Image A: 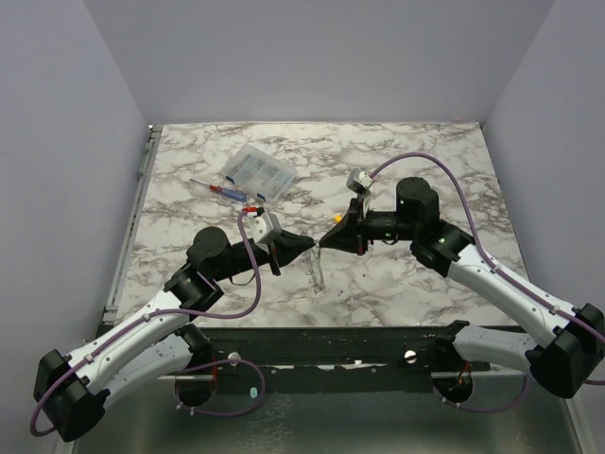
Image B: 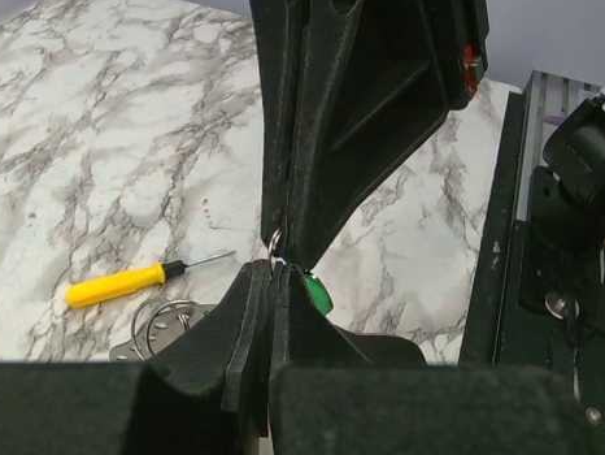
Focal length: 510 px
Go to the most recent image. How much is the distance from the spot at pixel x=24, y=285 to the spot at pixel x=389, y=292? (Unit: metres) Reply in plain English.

Going straight from the spot at pixel x=24, y=285 to the spot at pixel x=389, y=292 covers 0.322m.

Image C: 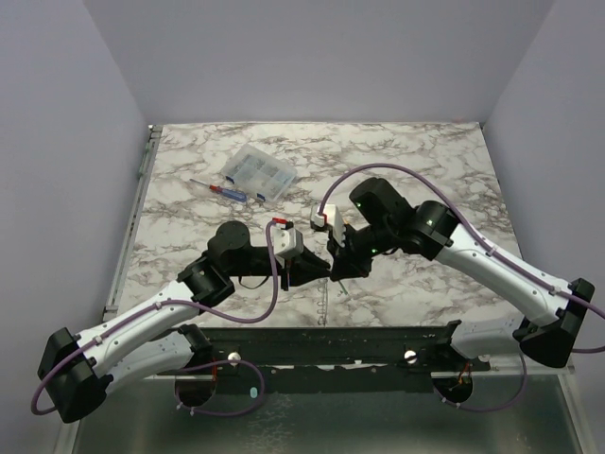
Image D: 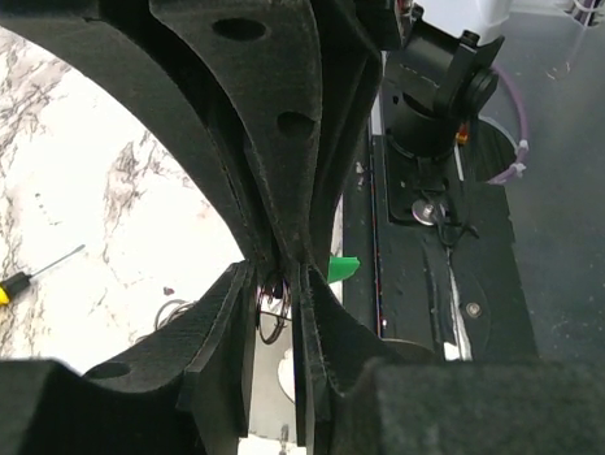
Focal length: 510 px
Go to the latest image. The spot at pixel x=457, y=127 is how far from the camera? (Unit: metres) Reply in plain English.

The spot at pixel x=457, y=127 lies at roughly 0.468m from the camera.

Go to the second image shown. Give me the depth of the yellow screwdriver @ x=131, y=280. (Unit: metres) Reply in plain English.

In camera coordinates, the yellow screwdriver @ x=131, y=280 has a depth of 0.435m.

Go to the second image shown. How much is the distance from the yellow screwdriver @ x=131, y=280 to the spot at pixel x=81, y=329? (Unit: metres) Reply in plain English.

The segment joining the yellow screwdriver @ x=131, y=280 and the spot at pixel x=81, y=329 has a length of 0.056m.

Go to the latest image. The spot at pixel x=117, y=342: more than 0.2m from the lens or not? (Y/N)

Y.

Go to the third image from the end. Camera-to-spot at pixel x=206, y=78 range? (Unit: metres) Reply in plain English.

The camera sees the spot at pixel x=206, y=78 at a depth of 0.657m.

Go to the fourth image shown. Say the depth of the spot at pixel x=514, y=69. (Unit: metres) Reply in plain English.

The camera sees the spot at pixel x=514, y=69 at a depth of 0.605m.

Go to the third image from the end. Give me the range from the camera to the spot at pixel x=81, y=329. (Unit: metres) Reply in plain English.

The spot at pixel x=81, y=329 appears at a camera distance of 0.417m.

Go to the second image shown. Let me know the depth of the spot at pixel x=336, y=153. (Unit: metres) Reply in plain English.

The estimated depth of the spot at pixel x=336, y=153 from the camera is 0.164m.

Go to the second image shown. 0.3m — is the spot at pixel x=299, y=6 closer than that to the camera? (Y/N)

Y.

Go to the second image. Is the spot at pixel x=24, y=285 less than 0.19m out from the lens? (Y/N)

N.

